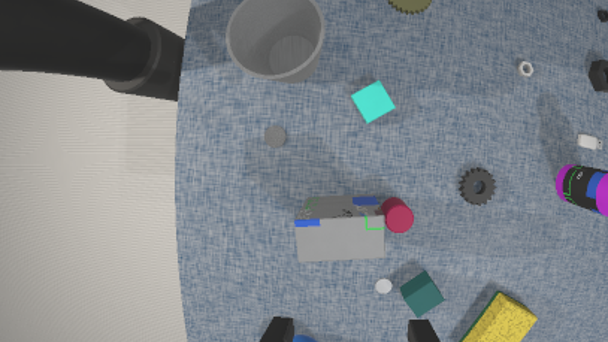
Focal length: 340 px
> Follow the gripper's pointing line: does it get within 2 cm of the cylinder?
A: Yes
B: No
B: No
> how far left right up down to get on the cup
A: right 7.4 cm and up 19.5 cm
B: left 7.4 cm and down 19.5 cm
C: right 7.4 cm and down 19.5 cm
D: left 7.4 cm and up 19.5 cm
D: left 7.4 cm and up 19.5 cm
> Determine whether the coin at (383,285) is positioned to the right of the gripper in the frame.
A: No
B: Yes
B: Yes
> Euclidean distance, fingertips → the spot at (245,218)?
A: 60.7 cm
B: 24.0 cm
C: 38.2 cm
B: 24.0 cm
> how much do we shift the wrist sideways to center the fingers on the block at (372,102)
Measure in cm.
Right 2.0 cm.
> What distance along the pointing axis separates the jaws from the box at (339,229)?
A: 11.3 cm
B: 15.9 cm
A: 11.3 cm
